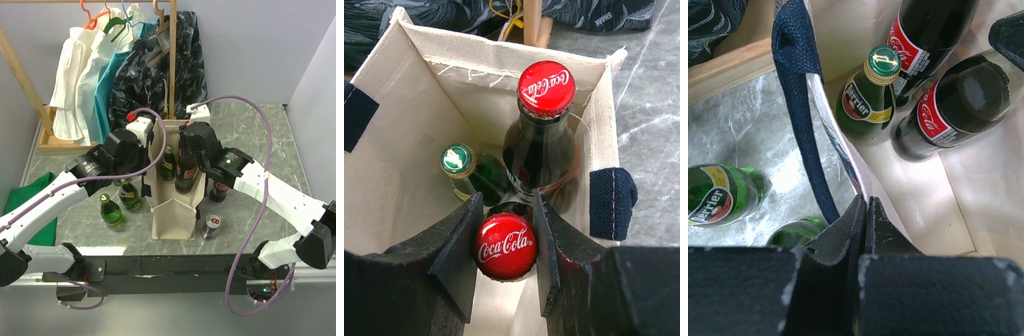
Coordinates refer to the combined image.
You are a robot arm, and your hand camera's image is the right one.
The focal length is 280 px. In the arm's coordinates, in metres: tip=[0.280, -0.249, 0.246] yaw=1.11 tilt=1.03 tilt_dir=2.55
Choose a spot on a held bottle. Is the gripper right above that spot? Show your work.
Held bottle: at (954, 105)
Where the gripper would land: (842, 204)
Offset right in the image ≈ 0.070 m
Offset up in the image ≈ 0.074 m
Image right, in the arm's axes = (cos(yaw), sin(yaw)) = (cos(1.11), sin(1.11)) = (0.445, 0.896)
Image up, in the arm's axes = (-sin(yaw), cos(yaw)) = (-0.896, 0.445)
Move = offset right × image right + offset up × image up = 0.070 × (0.445, 0.896) + 0.074 × (-0.896, 0.445) = (-0.035, 0.096) m
Target = tip + move = (0.280, -0.249) + (-0.035, 0.096) = (0.245, -0.153) m
Distance to move = √((-0.035)² + 0.096²) = 0.102 m
Lined up (within 0.02 m)? 0.102 ≥ 0.02, so no
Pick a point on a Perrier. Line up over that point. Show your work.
Perrier: at (868, 98)
Where the gripper would land: (842, 204)
Offset right in the image ≈ 0.011 m
Offset up in the image ≈ 0.095 m
Image right, in the arm's axes = (cos(yaw), sin(yaw)) = (cos(1.11), sin(1.11)) = (0.445, 0.896)
Image up, in the arm's axes = (-sin(yaw), cos(yaw)) = (-0.896, 0.445)
Move = offset right × image right + offset up × image up = 0.011 × (0.445, 0.896) + 0.095 × (-0.896, 0.445) = (-0.080, 0.052) m
Target = tip + move = (0.280, -0.249) + (-0.080, 0.052) = (0.200, -0.197) m
Distance to move = √((-0.080)² + 0.052²) = 0.095 m
Already lined up (within 0.02 m)? 0.095 ≥ 0.02, so no
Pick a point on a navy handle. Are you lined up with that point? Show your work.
Navy handle: at (798, 84)
Where the gripper would land: (842, 204)
Offset right in the image ≈ -0.039 m
Offset up in the image ≈ 0.059 m
Image right, in the arm's axes = (cos(yaw), sin(yaw)) = (cos(1.11), sin(1.11)) = (0.445, 0.896)
Image up, in the arm's axes = (-sin(yaw), cos(yaw)) = (-0.896, 0.445)
Move = offset right × image right + offset up × image up = -0.039 × (0.445, 0.896) + 0.059 × (-0.896, 0.445) = (-0.070, -0.009) m
Target = tip + move = (0.280, -0.249) + (-0.070, -0.009) = (0.210, -0.258) m
Distance to move = √((-0.070)² + (-0.009)²) = 0.071 m
Lined up (within 0.02 m)? 0.071 ≥ 0.02, so no
